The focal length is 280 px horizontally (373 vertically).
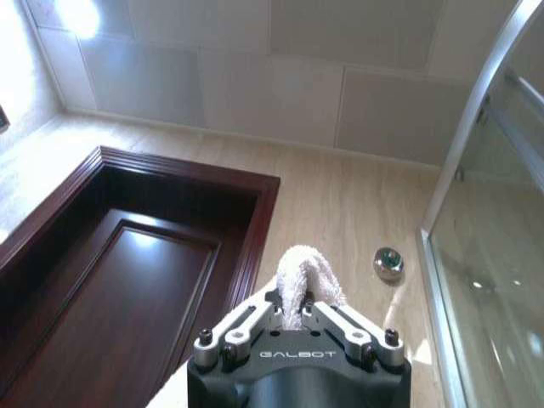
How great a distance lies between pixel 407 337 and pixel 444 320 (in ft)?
0.34

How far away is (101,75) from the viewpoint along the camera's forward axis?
1327mm

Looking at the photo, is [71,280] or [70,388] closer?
[70,388]

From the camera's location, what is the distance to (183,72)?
1.23 m

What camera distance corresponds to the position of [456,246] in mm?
802

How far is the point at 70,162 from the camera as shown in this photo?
1220mm

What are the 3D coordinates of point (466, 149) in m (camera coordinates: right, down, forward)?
(0.523, -0.122, 0.756)

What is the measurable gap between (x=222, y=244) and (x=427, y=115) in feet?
2.91

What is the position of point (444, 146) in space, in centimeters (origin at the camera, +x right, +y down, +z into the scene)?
(69.3, -18.9, 112.9)

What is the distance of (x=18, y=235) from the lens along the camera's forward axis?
922 millimetres

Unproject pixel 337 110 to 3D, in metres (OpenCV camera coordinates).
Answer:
(0.263, -0.306, 1.161)

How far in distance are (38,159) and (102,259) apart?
1.797 feet

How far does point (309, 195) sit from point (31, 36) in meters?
1.40

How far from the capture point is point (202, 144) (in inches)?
51.02

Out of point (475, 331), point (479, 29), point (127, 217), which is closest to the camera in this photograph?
point (475, 331)

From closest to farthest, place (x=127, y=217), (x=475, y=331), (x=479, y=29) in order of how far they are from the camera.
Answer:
(x=475, y=331)
(x=479, y=29)
(x=127, y=217)

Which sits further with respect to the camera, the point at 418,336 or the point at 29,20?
the point at 29,20

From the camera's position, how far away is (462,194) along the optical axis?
78.6cm

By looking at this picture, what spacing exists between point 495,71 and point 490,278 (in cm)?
37.0

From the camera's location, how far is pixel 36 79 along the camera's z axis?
52.69 inches

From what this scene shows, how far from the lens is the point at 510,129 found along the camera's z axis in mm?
579

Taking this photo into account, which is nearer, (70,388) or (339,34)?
(70,388)

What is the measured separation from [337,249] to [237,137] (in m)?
0.66
